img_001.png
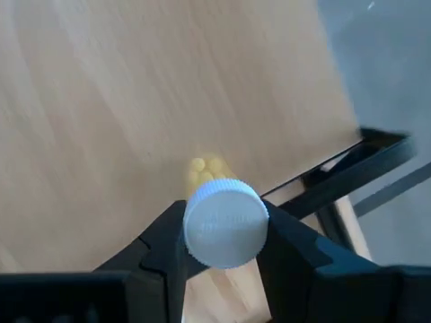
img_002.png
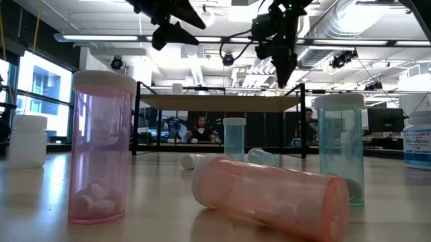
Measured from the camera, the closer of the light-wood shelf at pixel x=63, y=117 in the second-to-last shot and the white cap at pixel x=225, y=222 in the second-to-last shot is the white cap.
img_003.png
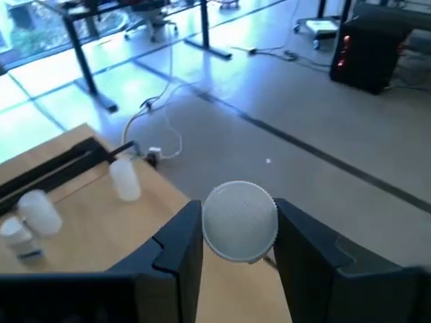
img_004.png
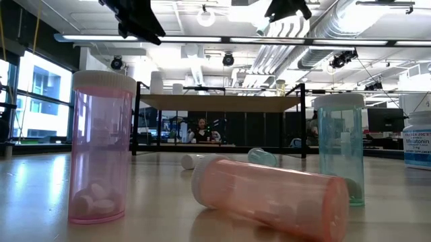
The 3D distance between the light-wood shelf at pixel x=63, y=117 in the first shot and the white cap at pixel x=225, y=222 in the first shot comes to 10 centimeters.
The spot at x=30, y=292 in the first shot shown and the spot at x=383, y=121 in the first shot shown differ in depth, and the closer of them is the spot at x=30, y=292 in the first shot shown.
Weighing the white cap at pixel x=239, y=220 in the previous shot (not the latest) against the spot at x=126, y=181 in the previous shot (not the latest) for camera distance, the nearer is the white cap at pixel x=239, y=220 in the previous shot (not the latest).
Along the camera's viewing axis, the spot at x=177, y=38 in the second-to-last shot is 350 centimeters out.
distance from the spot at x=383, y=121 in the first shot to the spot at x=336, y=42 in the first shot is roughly 36 centimeters
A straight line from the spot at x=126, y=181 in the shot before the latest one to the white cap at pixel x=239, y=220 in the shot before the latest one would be 34 centimeters long.
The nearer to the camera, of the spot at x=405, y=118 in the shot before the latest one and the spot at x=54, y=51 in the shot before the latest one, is the spot at x=405, y=118 in the shot before the latest one.
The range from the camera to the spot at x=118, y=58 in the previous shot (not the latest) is 316 centimeters.
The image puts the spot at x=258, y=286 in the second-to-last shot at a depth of 34 centimeters.
